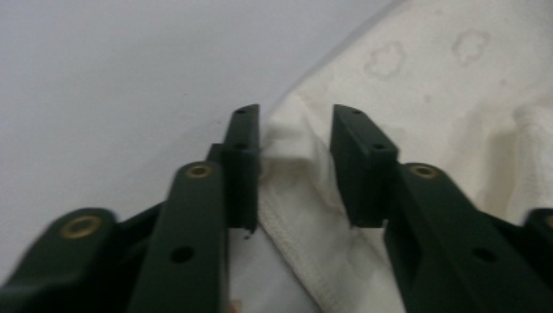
Question: How much is the distance from point (x=231, y=17) to point (x=321, y=86)? Answer in millimeters.
Answer: 55

Question: Tell me the distance between point (x=296, y=221) and point (x=446, y=12). Answer in millimeters.
Answer: 137

Question: Give me the range from the camera to point (x=68, y=99). Answer in millimeters.
Answer: 104

Question: distance camera point (x=266, y=43)
Answer in millimeters.
Answer: 125

Question: Quick check: how far is point (x=324, y=209) from point (x=68, y=99)? Answer in millimeters.
Answer: 102

